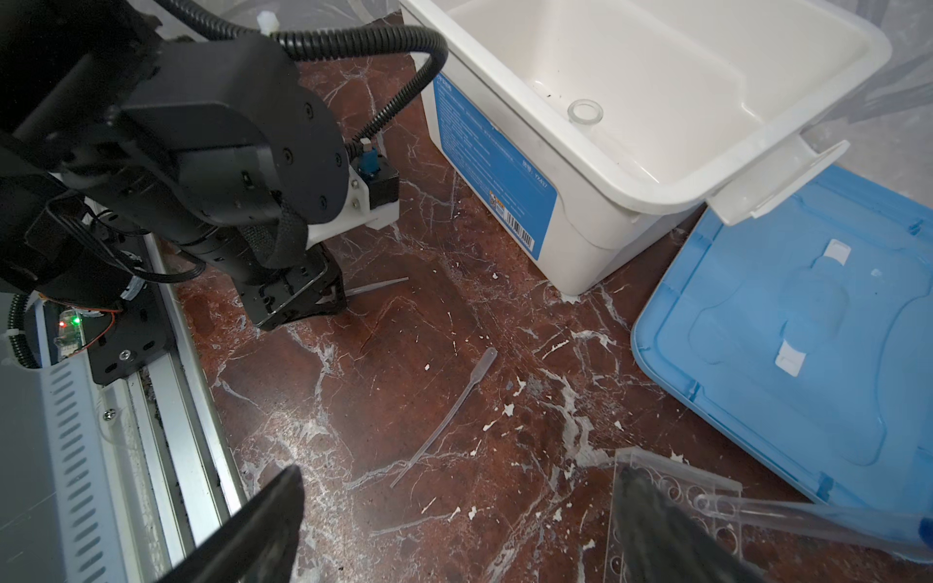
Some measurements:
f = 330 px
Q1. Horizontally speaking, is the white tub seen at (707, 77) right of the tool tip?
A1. yep

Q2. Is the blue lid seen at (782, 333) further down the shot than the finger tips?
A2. nope

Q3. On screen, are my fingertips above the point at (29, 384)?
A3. nope

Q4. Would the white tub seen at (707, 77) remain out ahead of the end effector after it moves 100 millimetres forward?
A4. yep

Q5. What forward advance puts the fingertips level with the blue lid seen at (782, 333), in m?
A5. around 0.194 metres

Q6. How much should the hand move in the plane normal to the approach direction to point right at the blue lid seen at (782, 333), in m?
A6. 0.312 metres to the right and 0.082 metres down

